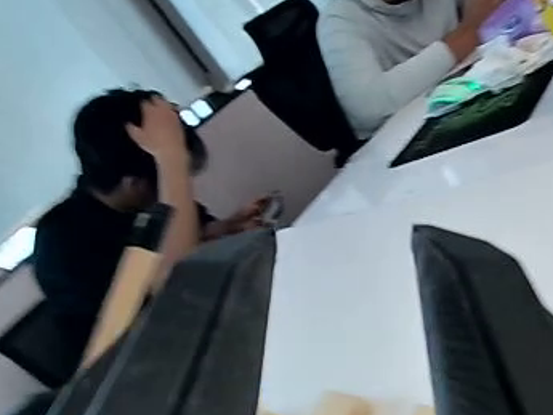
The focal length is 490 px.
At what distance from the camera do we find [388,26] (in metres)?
1.212

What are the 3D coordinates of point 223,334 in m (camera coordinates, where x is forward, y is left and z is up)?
(0.066, 0.007, -0.017)

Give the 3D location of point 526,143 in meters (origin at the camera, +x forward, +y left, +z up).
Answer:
(0.521, -0.280, 0.072)

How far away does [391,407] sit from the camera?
1.060ft

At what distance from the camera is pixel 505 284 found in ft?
0.219

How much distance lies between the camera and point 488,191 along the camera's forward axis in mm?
484

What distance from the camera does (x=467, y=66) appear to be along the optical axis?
3.021ft

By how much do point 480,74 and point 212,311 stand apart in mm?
762

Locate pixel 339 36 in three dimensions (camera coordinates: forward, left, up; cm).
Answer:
(115.2, -14.9, 40.4)

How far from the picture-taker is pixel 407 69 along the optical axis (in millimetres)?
1022

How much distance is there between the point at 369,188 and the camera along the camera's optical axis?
748 millimetres

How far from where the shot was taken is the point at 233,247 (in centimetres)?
8.2

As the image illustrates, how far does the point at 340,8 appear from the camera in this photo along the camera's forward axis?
3.919 feet
